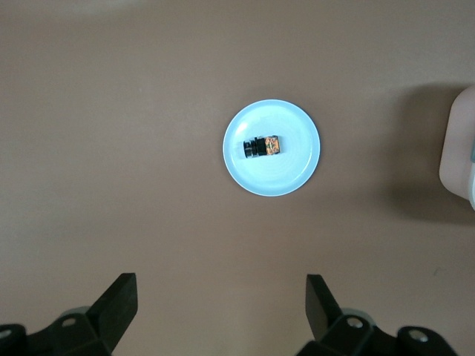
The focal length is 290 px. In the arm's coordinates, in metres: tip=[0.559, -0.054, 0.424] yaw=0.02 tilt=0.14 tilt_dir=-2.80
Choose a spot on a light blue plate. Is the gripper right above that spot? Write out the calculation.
Light blue plate: pixel (276, 174)
Going straight down, the gripper lands at: (262, 184)
Offset right in the image ≈ 0.028 m
Offset up in the image ≈ 0.019 m
Image right, in the arm's axes = (cos(yaw), sin(yaw)) = (cos(0.02), sin(0.02)) = (1.000, 0.020)
Image up, in the arm's axes = (-sin(yaw), cos(yaw)) = (-0.020, 1.000)
Move = offset right * image right + offset up * image up = 0.028 * (1.000, 0.020) + 0.019 * (-0.020, 1.000) = (0.028, 0.020) m
New position = tip + move = (0.559, -0.054) + (0.028, 0.020) = (0.587, -0.034) m
Distance to move = sqrt(0.028^2 + 0.020^2) = 0.034 m
Lined up (within 0.02 m)? 0.034 >= 0.02, so no
